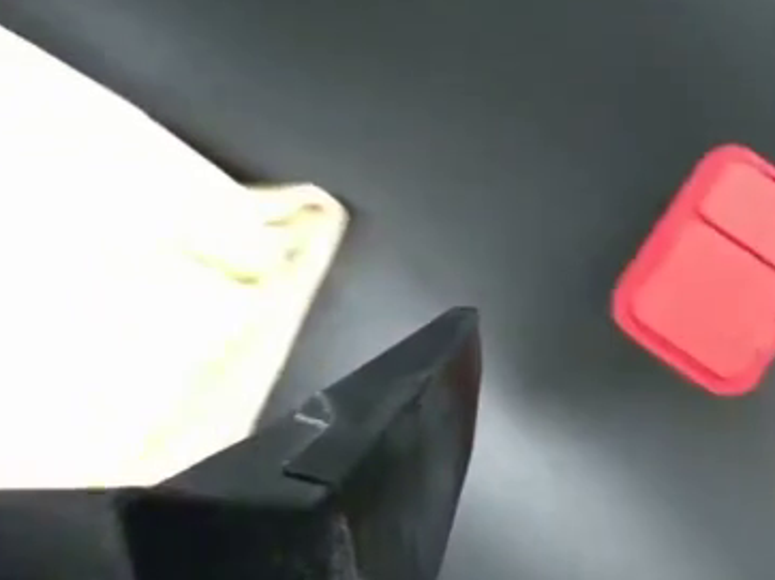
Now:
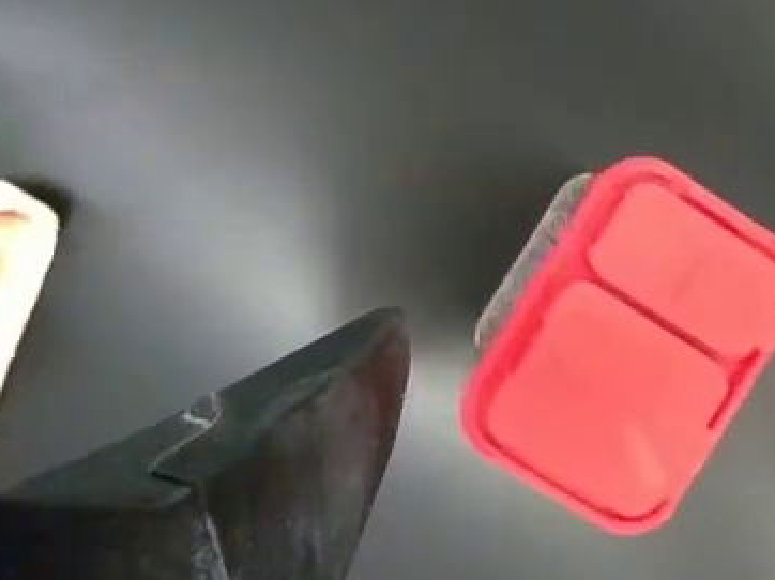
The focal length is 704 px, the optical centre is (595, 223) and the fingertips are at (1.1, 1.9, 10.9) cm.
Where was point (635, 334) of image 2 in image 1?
[730, 257]
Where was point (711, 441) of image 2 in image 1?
out of view
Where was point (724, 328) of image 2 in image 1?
out of view
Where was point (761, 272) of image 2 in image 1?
out of view
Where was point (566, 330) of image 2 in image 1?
[686, 251]
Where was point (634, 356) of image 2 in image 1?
[729, 270]
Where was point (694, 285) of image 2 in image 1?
[770, 228]
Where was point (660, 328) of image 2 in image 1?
[747, 253]
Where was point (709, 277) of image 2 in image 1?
out of view
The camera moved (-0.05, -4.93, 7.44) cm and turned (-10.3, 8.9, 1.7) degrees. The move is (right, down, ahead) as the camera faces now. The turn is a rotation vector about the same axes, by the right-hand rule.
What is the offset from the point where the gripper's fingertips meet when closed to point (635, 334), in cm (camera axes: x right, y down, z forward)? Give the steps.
Match in image 1: (730, 257)
Lens distortion: small
With the camera's turn undone = (730, 257) rotated by (10.3, -8.9, -1.7) degrees = (618, 128)
Parallax in y = 128 − 334 = -206 px
Pixels from centre = 128 − 223 = -95 px
Depth = (focal length × move down − pixels from centre × move ahead) / parallax = (704 × (-4.93) − (-95) × 7.44) / (-206) = (-3470.72 − (-706.8)) / (-206) = -2763.92 / (-206) = 13.4 cm
Right of the camera = (x − centre x) × depth / focal length = (635 − 595) × 13.4 / 704 = 0.8 cm
Down from the camera = (y − centre y) × depth / focal length = (334 − 223) × 13.4 / 704 = 2.1 cm
From the fingertips = (right, down, depth) − fingertips = (0.8, 2.1, 13.4) − (1.1, 1.9, 10.9) = (-0.3, 0.2, 2.5) cm
If I closed now, would that point be between the fingertips? no
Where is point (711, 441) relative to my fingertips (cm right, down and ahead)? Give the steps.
Match in image 1: out of view, so can't triangulate
Depth by eye ≈ 13.6 cm
Right of the camera = (x − centre x) × depth / focal length = (711 − 595) × 13.6 / 704 = 2.2 cm
Down from the camera = (y − centre y) × depth / focal length = (441 − 223) × 13.6 / 704 = 4.2 cm
From the fingertips = (right, down, depth) − fingertips = (2.2, 4.2, 13.6) − (1.1, 1.9, 10.9) = (1.1, 2.3, 2.7) cm
If I closed now, would that point be between the fingertips? no
